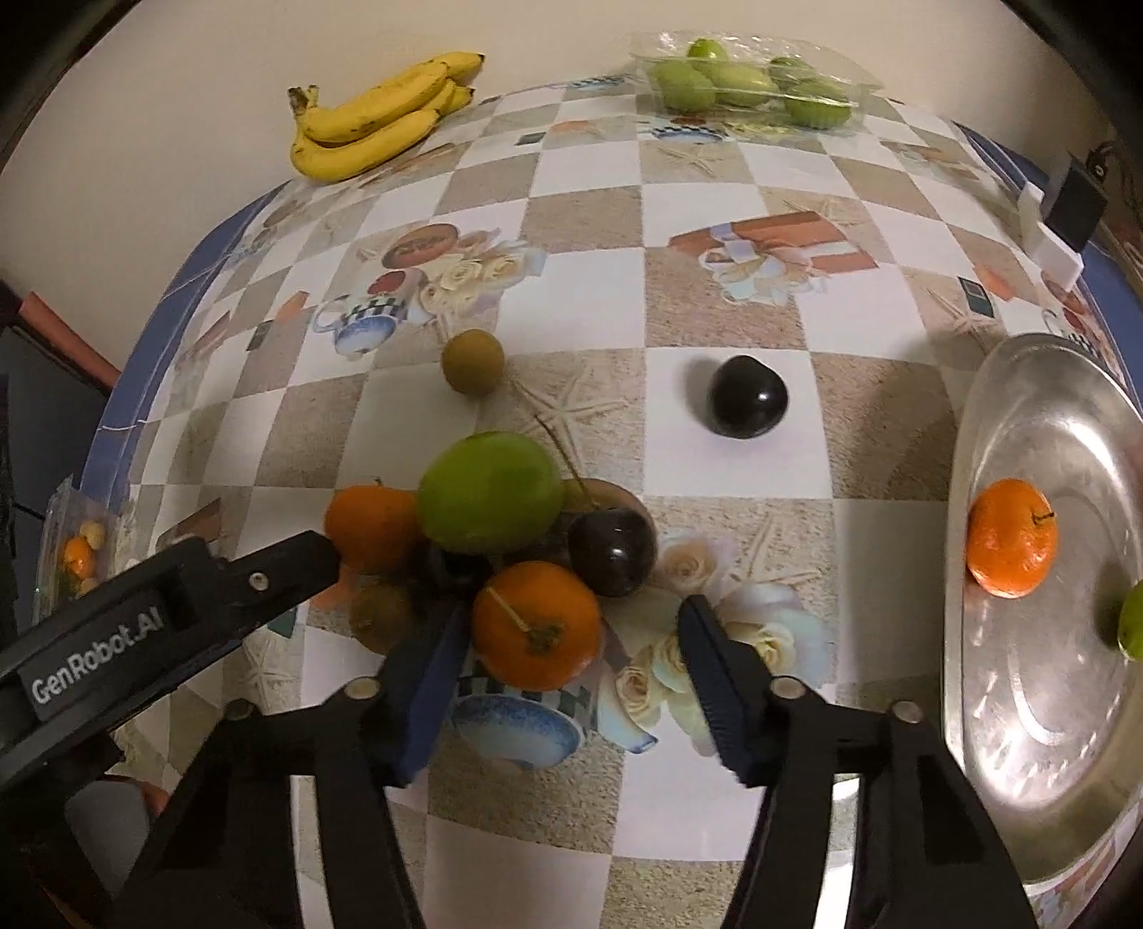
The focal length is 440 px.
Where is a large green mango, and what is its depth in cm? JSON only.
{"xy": [490, 492], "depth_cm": 11.2}
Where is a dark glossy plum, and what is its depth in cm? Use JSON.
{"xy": [613, 551], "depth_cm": 12.1}
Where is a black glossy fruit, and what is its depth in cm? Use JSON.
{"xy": [749, 397], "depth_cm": 13.0}
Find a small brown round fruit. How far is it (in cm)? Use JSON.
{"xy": [472, 361], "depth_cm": 16.0}
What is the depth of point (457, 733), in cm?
13.1
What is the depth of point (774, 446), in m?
0.142
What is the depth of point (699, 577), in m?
0.134
